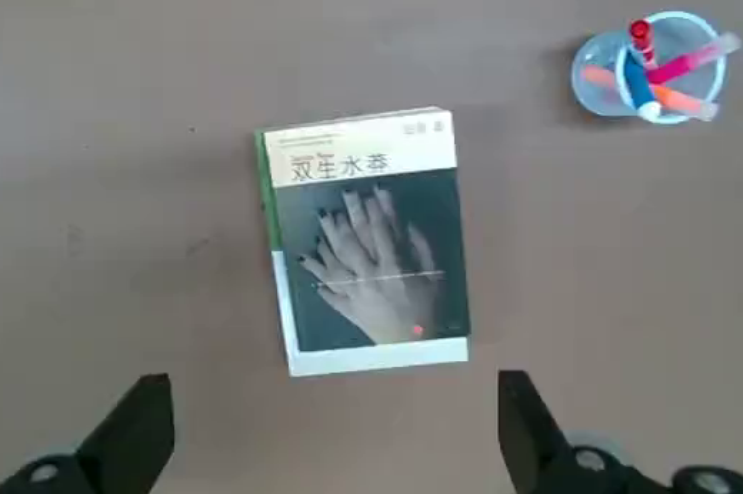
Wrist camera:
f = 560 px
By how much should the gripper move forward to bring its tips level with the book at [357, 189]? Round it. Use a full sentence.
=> Ignoring sideways offset, the book at [357, 189] is ahead of the fingertips along the approach axis by 34 centimeters.
